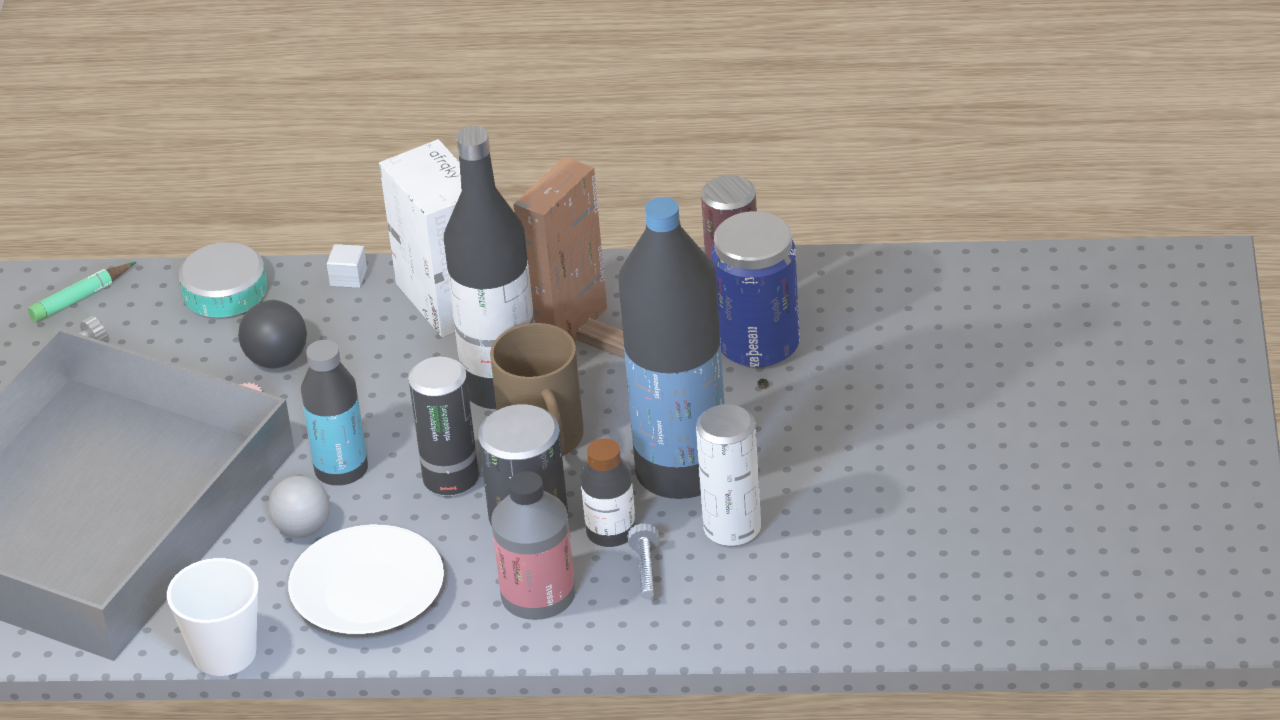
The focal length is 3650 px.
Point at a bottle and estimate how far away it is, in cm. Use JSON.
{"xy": [607, 494], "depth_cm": 331.1}
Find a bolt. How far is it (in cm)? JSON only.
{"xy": [644, 546], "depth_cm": 332.3}
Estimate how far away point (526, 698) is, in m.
4.165
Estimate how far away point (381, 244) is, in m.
4.808
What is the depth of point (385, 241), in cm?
481.2
